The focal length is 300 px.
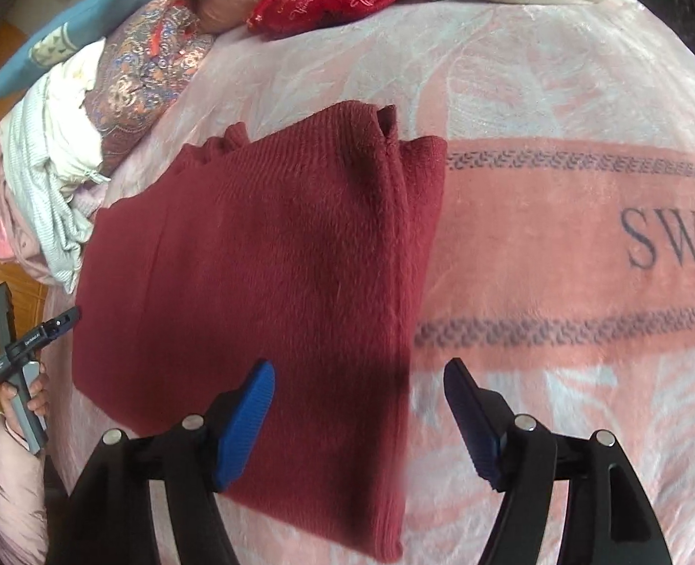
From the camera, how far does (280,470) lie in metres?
0.14

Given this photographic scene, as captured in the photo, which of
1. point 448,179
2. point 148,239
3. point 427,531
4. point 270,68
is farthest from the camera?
point 270,68

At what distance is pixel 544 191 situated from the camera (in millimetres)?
145

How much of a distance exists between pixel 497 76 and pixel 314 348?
0.800 ft

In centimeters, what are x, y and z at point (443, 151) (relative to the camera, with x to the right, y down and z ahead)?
(5.6, -7.8, 16.0)

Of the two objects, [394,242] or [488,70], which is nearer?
[394,242]

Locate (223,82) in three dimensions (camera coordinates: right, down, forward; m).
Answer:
(-0.193, -0.306, 0.360)

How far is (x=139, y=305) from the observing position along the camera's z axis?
222 millimetres

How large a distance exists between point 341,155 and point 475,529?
233 millimetres

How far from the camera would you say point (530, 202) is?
14.7 cm

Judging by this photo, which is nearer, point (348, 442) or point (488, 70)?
point (348, 442)

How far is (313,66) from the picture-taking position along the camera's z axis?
0.893ft

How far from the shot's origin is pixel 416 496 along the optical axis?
129 mm

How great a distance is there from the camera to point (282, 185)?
0.19 m

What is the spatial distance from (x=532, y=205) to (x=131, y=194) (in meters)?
0.51

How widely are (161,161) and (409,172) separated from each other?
1.260ft

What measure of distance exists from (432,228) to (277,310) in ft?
0.31

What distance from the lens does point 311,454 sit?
0.448ft

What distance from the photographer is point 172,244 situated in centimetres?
22.4

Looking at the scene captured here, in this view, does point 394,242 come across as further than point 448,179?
No

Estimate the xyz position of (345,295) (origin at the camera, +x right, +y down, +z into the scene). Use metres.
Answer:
(-0.001, 0.006, 0.147)

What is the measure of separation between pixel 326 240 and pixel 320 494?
0.448 ft

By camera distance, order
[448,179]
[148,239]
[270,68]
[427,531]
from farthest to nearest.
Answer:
[270,68] > [148,239] > [448,179] > [427,531]
